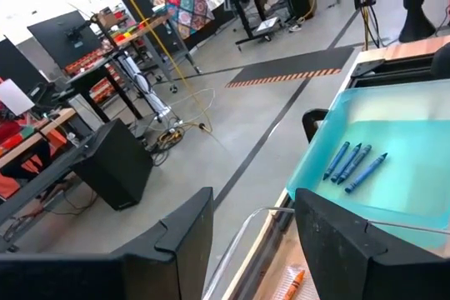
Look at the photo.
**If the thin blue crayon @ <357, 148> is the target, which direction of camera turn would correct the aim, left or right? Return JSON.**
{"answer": "right"}

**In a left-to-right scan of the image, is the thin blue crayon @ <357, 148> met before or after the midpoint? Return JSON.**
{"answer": "after"}

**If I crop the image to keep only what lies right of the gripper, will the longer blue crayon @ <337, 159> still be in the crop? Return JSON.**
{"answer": "yes"}

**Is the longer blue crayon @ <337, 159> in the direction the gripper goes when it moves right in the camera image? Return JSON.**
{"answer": "yes"}

